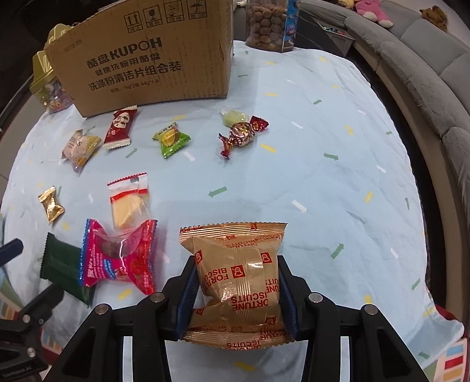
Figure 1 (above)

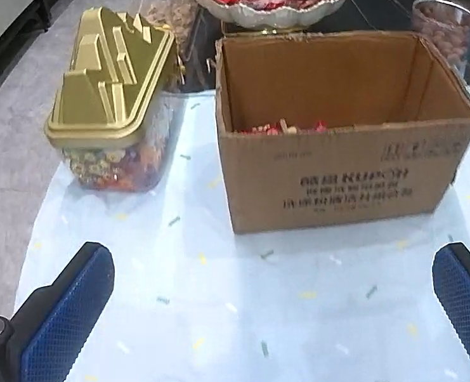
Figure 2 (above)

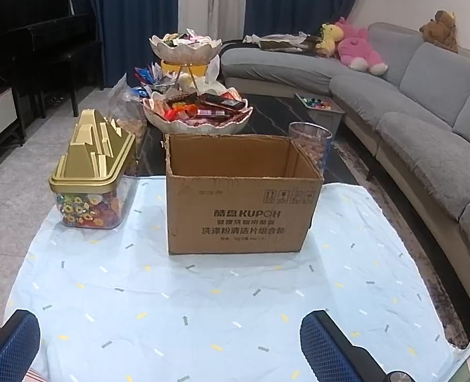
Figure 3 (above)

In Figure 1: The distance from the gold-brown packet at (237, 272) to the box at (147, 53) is 22 cm.
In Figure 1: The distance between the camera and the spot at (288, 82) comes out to 24 cm.
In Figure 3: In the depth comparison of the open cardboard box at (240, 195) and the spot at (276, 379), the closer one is the spot at (276, 379).
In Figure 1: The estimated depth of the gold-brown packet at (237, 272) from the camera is 9 cm.
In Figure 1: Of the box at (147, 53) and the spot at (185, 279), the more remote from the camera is the box at (147, 53).
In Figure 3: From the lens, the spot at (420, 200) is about 119 cm away.
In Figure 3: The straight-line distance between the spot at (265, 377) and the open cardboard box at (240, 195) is 25 cm.
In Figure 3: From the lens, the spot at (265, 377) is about 35 cm away.
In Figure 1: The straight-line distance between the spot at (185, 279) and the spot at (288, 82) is 27 cm.
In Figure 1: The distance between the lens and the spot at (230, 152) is 18 cm.
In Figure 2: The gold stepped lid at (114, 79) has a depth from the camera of 40 cm.
